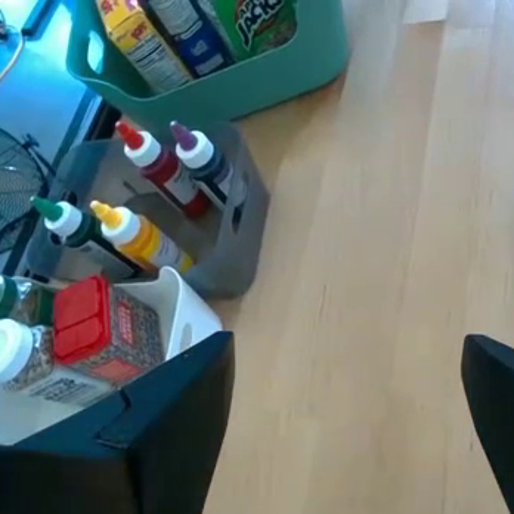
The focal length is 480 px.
Question: What's the bottle at (129, 229)'s width in centimeters? Return JSON.
Answer: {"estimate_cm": 3.3}

Question: The bottle at (129, 229) — how long is it in centimeters? Return JSON.
Answer: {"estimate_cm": 8.4}

Question: distance from camera to the bottle at (129, 229) in centimeters? Return JSON.
Answer: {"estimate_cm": 37.7}

Question: In three-dimensional space, how far apart are the bottle at (129, 229) and the white cap at (0, 352) in centimeters? Return JSON.
Answer: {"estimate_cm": 12.5}

Question: Estimate how far from the lens the white cap at (0, 352) is. (in centimeters) Return JSON.
Answer: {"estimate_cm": 33.4}

